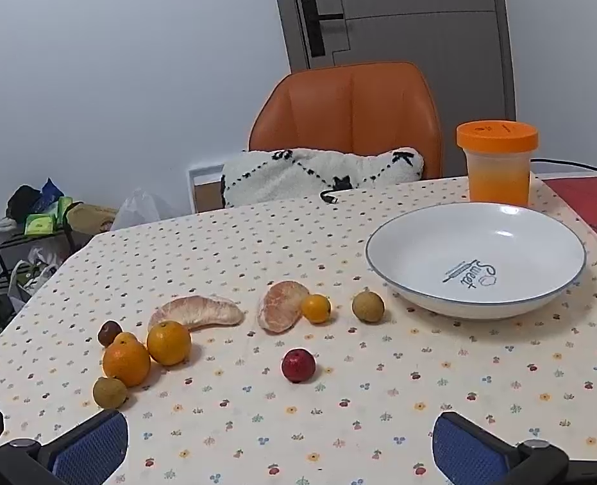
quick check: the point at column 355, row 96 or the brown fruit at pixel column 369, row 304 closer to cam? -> The brown fruit at pixel column 369, row 304
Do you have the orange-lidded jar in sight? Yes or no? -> Yes
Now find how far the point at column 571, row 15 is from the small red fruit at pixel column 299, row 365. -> Around 137.2 cm
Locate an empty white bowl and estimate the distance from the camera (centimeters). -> column 425, row 262, 45.8 cm
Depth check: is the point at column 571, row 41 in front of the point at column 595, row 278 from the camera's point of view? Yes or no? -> No
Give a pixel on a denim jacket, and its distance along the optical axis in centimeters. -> I don't see the denim jacket anywhere in the frame.
